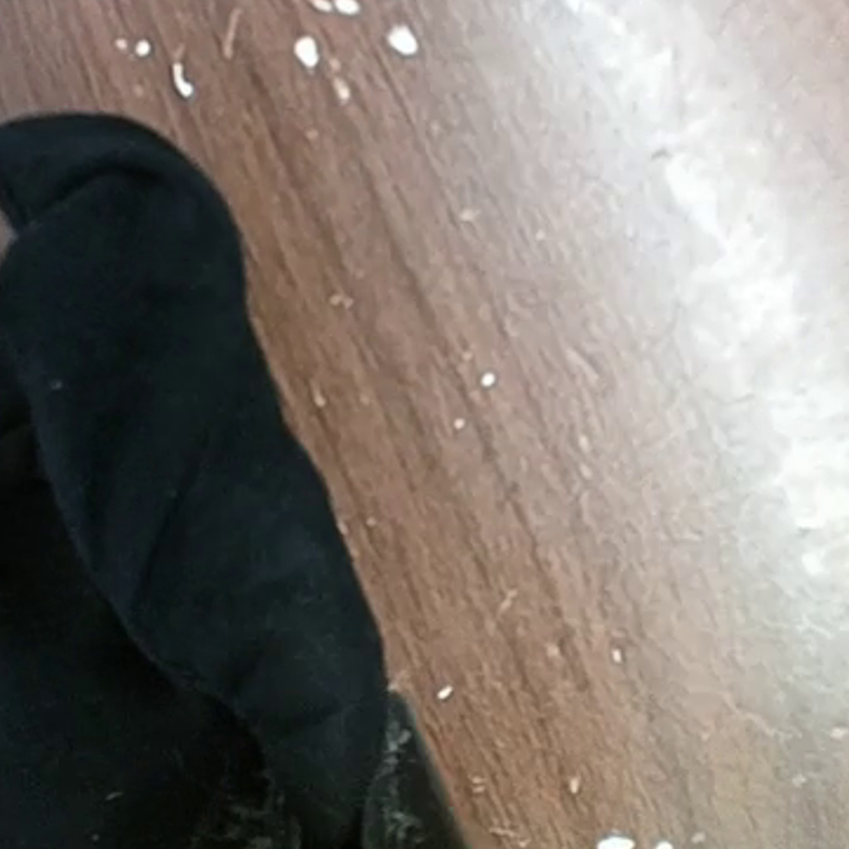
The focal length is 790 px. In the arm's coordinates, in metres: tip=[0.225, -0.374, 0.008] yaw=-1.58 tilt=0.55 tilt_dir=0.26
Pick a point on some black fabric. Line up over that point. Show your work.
Black fabric: pixel (24, 605)
Going straight down, the gripper lands at: (332, 733)
Offset right in the image ≈ -0.041 m
Offset up in the image ≈ 0.015 m
Image right, in the arm's axes = (cos(yaw), sin(yaw)) = (cos(-1.58), sin(-1.58)) = (-0.009, -1.000)
Image up, in the arm's axes = (-sin(yaw), cos(yaw)) = (1.000, -0.009)
Move = offset right · image right + offset up · image up = -0.041 · (-0.009, -1.000) + 0.015 · (1.000, -0.009) = (0.015, 0.041) m
Goal = tip + move = (0.225, -0.374) + (0.015, 0.041) = (0.240, -0.333) m
Distance to move = √(0.015² + 0.041²) = 0.044 m
Lined up before moving (within 0.02 m)? 0.044 ≥ 0.02, so no
